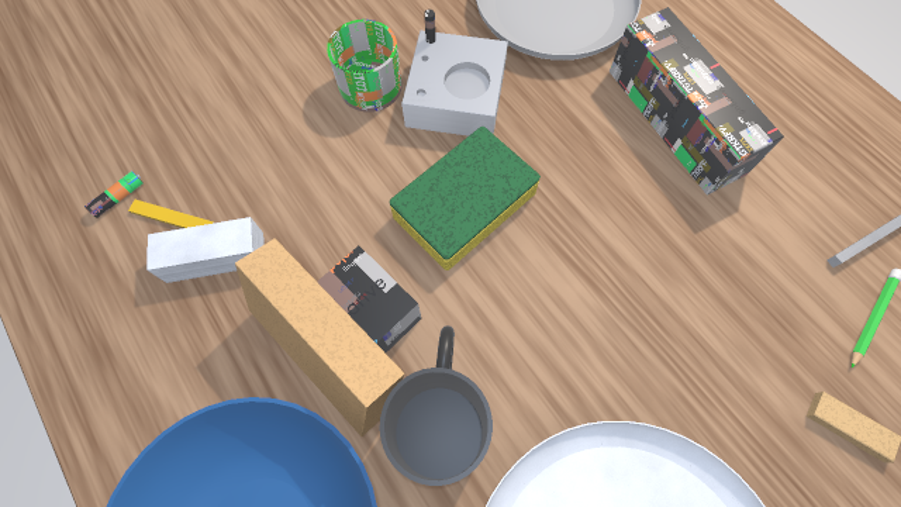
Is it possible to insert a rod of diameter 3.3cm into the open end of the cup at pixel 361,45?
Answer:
yep
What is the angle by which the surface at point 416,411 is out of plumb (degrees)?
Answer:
roughly 90°
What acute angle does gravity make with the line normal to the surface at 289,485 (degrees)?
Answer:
roughly 3°
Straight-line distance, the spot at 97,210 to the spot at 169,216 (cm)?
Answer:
roughly 6.2cm
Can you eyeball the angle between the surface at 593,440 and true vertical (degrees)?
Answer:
roughly 60°
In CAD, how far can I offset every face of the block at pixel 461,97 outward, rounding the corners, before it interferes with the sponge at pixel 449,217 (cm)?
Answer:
roughly 0.8cm
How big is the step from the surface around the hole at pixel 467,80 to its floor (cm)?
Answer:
roughly 0.9cm
